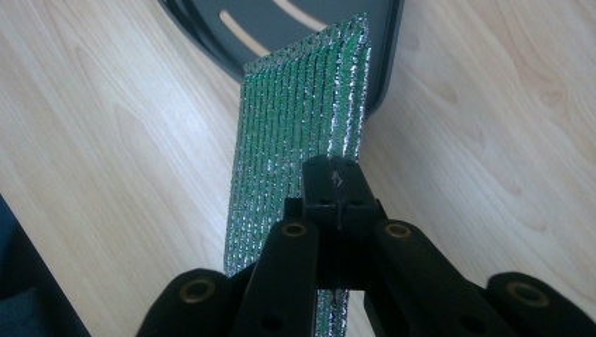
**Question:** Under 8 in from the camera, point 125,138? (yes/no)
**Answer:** No

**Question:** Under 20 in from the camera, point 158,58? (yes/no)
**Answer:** Yes

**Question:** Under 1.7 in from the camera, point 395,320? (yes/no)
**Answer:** No

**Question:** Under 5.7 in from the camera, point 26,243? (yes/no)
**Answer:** No

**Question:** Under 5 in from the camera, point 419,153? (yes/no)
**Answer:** No

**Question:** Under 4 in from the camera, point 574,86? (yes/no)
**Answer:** No

